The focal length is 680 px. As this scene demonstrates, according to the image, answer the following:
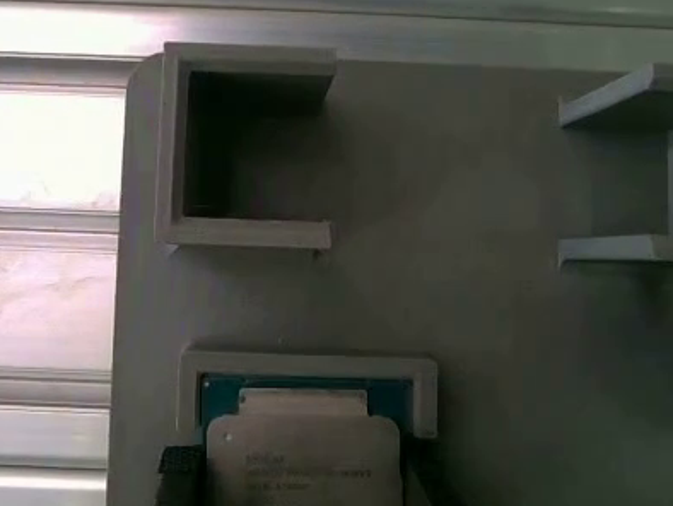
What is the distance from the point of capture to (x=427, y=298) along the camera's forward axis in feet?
0.56

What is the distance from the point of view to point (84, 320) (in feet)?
0.55

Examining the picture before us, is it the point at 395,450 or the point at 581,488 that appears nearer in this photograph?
the point at 395,450

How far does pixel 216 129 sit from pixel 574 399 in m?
0.11

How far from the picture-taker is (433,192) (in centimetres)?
17.0

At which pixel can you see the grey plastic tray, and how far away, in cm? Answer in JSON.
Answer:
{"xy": [503, 301], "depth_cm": 17.2}

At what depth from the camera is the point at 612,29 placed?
0.599 feet

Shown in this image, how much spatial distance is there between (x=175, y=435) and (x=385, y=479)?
0.159 feet

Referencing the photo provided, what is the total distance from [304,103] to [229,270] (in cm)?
4.4

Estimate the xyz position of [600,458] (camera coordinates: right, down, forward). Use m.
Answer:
(0.063, 0.050, 0.175)

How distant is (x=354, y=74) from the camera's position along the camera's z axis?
0.17 m

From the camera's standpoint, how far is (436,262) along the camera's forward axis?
170 millimetres

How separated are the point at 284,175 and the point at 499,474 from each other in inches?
3.50

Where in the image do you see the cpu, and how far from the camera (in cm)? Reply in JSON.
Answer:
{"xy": [303, 500], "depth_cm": 14.9}

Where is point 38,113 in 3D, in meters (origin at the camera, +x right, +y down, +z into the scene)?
(-0.076, -0.035, 0.164)

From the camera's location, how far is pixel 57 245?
166 mm

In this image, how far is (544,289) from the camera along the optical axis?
0.17 meters

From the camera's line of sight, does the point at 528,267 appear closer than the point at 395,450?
No
